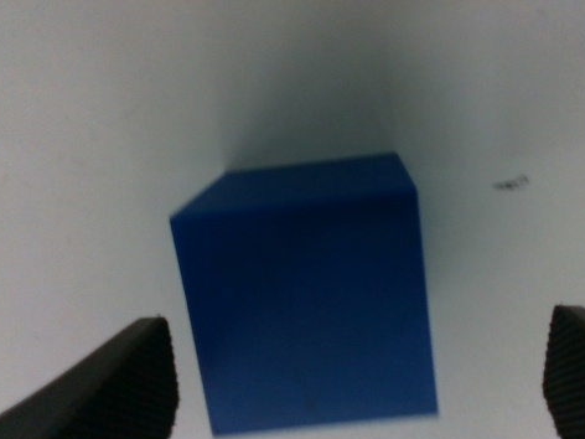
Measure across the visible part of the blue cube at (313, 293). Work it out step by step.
Physical span ≈ 5.3 cm
Endpoints: (187, 306), (424, 282)
Span in the image = √((424 - 187)² + (306 - 282)²) = 238 px
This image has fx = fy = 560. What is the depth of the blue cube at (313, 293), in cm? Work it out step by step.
Distance from the camera = focal length · physical span / span in the image = 560 · 5.3 / 238 = 12.5 cm
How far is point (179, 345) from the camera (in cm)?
17.2
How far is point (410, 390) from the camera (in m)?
0.131
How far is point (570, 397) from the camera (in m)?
0.107
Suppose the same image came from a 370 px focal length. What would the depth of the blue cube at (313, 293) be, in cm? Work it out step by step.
Distance from the camera = focal length · physical span / span in the image = 370 · 5.3 / 238 = 8.2 cm
